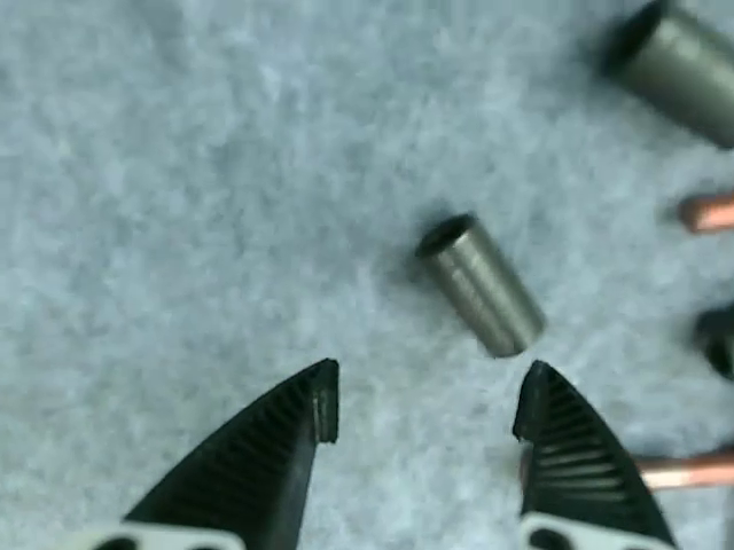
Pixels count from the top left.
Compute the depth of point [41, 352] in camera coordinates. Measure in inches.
6 in
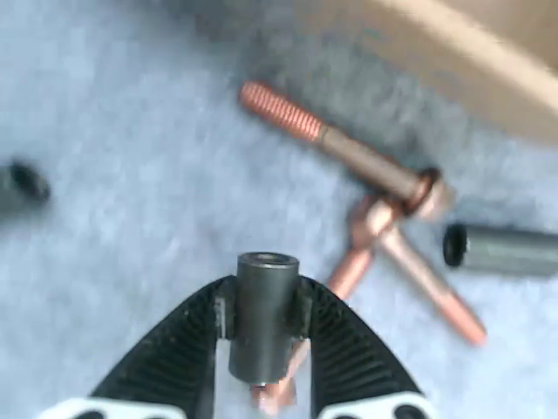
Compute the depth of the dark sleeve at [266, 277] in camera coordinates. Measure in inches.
4 in
